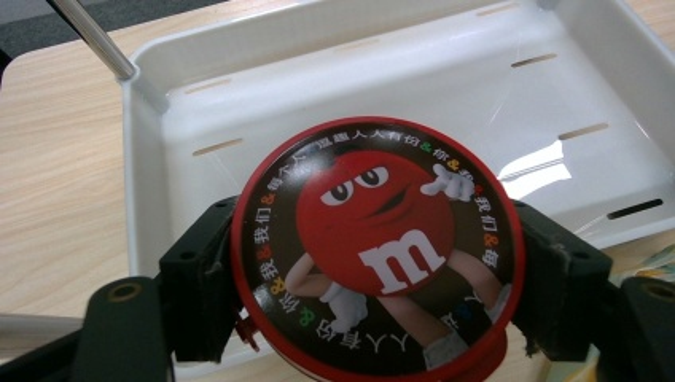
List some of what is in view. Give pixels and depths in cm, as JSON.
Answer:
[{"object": "round candy tin", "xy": [376, 247], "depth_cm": 7.7}]

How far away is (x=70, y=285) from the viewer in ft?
0.78

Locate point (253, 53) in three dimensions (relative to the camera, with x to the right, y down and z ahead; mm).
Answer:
(-61, -101, 251)

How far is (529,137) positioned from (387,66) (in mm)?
109

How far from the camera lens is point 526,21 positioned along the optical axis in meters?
0.26

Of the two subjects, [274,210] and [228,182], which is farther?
[228,182]

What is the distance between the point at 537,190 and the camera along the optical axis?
0.21 m

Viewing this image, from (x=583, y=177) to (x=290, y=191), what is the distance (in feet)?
0.68

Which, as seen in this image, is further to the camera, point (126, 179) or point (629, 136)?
point (629, 136)

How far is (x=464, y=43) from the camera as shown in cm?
25.7

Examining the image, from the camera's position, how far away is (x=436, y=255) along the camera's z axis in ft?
0.25

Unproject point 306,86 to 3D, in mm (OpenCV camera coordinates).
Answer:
(-23, -76, 250)

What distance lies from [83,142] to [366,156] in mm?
296

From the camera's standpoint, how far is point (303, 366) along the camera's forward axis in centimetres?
6.6

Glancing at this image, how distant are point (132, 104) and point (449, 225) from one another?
0.684ft

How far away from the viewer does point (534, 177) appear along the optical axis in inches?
8.41

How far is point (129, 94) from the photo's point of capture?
21.0 cm
